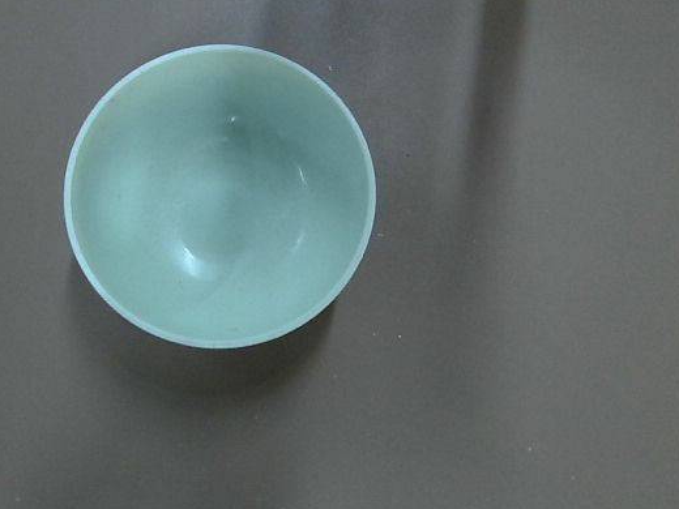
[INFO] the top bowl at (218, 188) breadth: 13.4 cm
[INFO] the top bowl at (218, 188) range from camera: 31.5 cm
